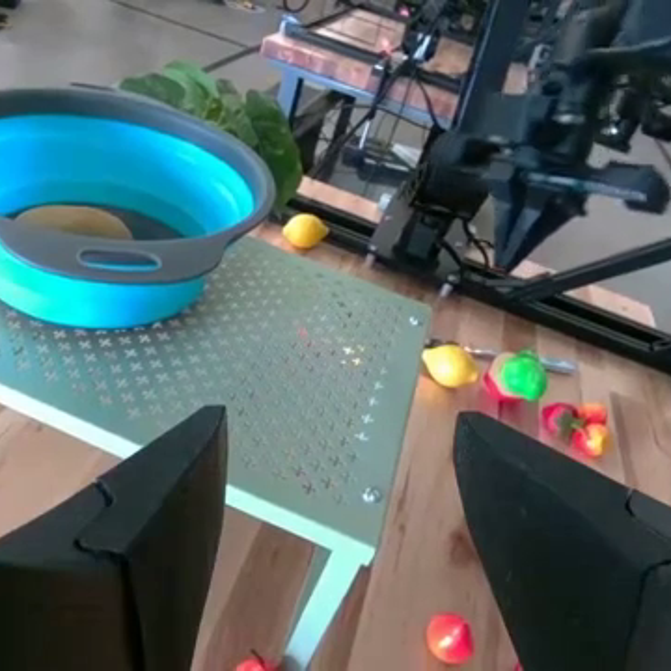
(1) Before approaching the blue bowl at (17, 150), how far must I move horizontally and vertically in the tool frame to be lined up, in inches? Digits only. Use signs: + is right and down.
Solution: [-7.2, -1.5]
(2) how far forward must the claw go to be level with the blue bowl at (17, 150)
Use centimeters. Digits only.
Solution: 30.8
